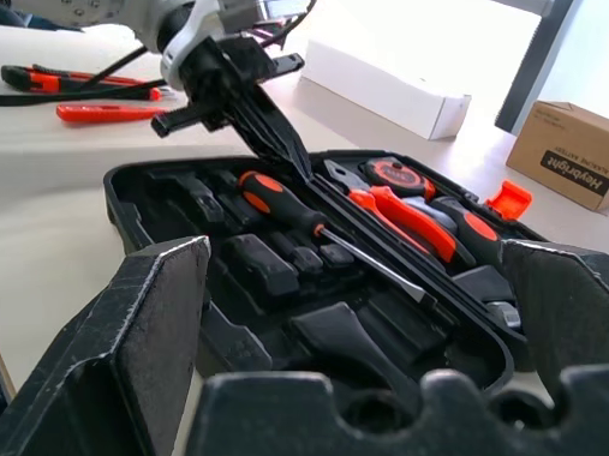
The distance from the camera to the surface at (x=554, y=285) is 3.1 inches.
The camera sees the screwdriver at pixel (x=306, y=219) at a depth of 11.8 inches.
Measured from the camera, the closer of the surface at (x=575, y=112) and the surface at (x=199, y=214) is the surface at (x=199, y=214).
The surface at (x=41, y=257) appears at a camera distance of 10.2 inches.
Seen from the camera, the surface at (x=84, y=9) lies at a depth of 12.3 inches.
The distance between the lens and the surface at (x=19, y=76) is 17.8 inches.
The distance between the lens and the surface at (x=447, y=141) is 26.4 inches.
